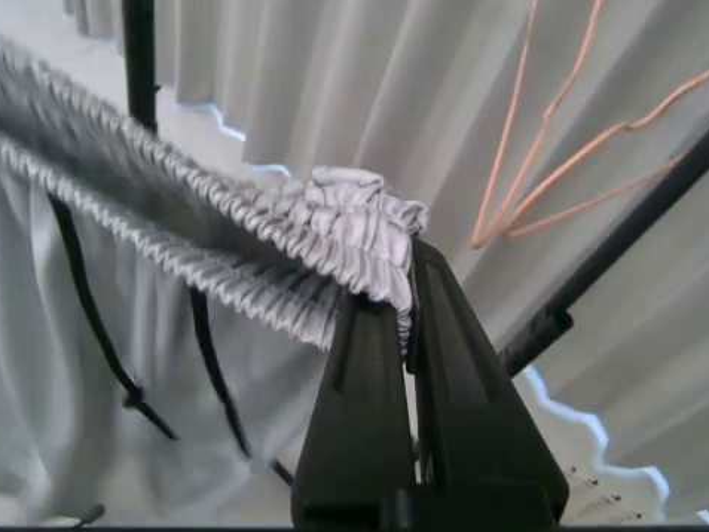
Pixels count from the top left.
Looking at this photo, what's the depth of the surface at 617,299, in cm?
110.3 cm
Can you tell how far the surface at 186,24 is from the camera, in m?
1.558 m
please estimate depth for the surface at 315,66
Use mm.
1367 mm
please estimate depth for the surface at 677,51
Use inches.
32.8 in
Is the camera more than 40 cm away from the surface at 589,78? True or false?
true
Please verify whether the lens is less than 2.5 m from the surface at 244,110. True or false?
true
